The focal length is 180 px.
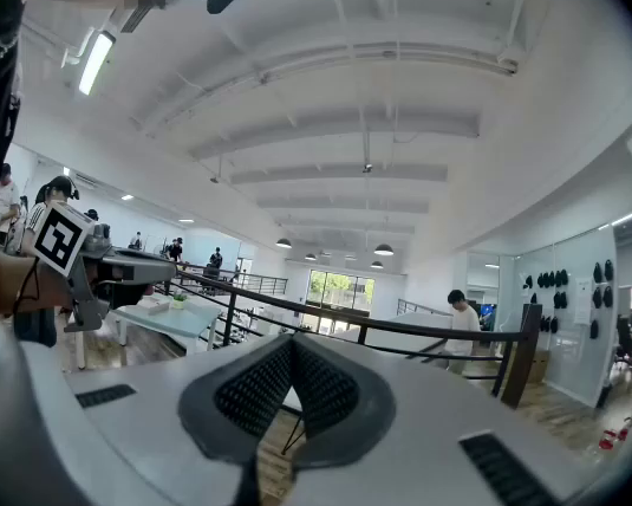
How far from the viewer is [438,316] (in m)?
2.557

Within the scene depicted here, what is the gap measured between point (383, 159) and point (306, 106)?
186.4cm

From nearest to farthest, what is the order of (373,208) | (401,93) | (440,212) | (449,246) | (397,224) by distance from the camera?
(401,93) → (449,246) → (440,212) → (373,208) → (397,224)

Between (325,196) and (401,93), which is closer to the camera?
(401,93)

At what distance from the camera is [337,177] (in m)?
3.957

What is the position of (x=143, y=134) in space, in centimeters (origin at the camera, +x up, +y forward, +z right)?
(240.4, 221.3, -344.2)

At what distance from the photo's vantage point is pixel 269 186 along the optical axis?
505.2cm

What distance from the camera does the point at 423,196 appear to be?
4.361m

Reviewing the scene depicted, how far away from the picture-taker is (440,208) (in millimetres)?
3782

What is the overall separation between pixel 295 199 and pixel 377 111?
3902 mm

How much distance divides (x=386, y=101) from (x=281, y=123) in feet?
5.650

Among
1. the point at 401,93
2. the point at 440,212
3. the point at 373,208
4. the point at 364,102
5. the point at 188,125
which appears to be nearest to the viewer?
the point at 401,93

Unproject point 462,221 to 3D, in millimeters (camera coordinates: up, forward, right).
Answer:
(515, 2715, 2596)

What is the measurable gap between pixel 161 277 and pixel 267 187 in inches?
214.79

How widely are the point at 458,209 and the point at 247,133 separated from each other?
166.21 inches

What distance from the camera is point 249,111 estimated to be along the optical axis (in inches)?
91.40

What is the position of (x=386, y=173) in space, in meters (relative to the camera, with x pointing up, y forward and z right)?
(1.718, 3.619, 1.578)

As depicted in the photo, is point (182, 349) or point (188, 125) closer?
point (182, 349)

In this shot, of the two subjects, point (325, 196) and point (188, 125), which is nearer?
point (188, 125)

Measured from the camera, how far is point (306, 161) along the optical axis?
148.56 inches

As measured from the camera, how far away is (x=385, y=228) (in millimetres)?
6195

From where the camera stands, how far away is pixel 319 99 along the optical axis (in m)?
2.093

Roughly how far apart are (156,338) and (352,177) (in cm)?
469.2
